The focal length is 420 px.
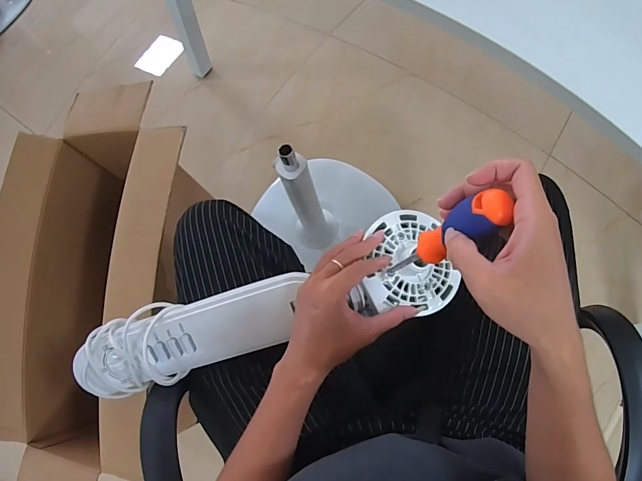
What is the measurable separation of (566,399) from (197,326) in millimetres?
372

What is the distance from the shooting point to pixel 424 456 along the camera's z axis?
341mm

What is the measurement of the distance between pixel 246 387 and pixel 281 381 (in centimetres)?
9.3

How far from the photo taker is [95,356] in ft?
1.460

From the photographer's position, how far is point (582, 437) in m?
0.248

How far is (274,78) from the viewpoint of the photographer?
1.315 m

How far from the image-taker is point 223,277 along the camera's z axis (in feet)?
1.709

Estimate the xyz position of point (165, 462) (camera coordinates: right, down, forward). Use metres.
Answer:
(-0.189, 0.244, 0.410)

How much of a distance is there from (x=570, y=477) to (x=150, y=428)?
444 millimetres

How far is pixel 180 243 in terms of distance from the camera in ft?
1.847

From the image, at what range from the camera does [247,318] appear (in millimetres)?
442

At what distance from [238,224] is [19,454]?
64.5 centimetres

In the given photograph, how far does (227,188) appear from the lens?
1134 mm

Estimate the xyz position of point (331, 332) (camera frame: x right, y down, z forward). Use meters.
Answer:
(0.009, 0.083, 0.373)

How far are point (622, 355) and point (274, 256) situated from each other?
0.467m

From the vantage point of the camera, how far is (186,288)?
528mm

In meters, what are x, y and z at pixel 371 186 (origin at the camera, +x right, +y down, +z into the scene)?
(0.132, -0.143, 1.104)
